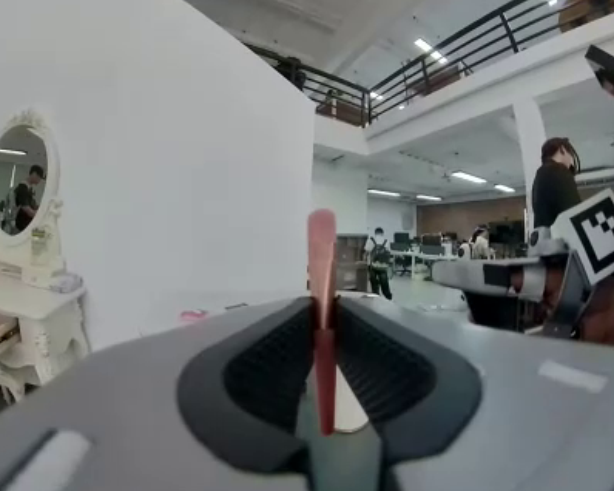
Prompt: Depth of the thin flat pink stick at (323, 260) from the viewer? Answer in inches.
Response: 4.7 in

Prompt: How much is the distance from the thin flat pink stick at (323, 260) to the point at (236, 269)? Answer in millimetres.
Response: 1267 mm

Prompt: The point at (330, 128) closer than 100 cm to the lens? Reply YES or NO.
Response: NO

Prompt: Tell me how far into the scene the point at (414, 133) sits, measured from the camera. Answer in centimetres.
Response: 259.3 cm

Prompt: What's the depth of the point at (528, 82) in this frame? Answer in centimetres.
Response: 123.9 cm

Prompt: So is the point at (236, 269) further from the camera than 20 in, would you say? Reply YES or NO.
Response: YES

